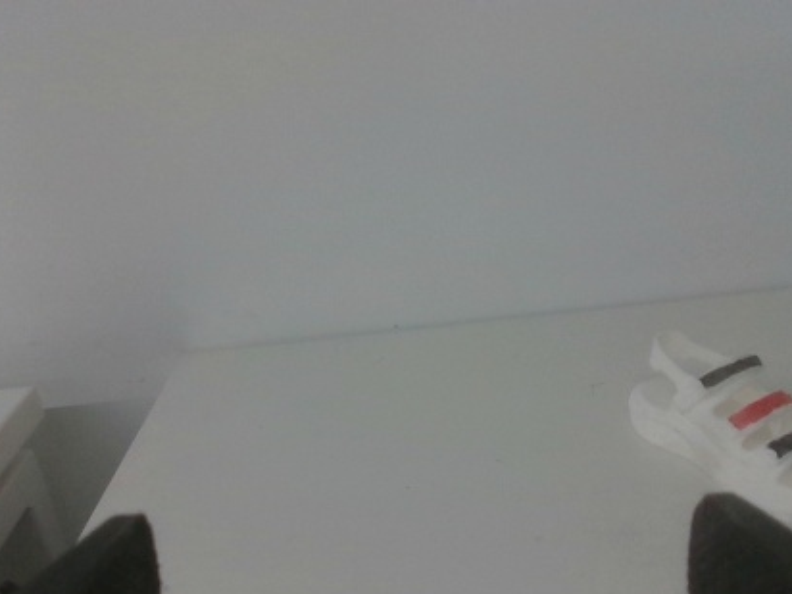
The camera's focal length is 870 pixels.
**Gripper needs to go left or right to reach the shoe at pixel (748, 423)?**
Right, as far as I can tell.

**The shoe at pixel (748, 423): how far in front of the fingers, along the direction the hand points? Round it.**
About 11 inches, forward only.

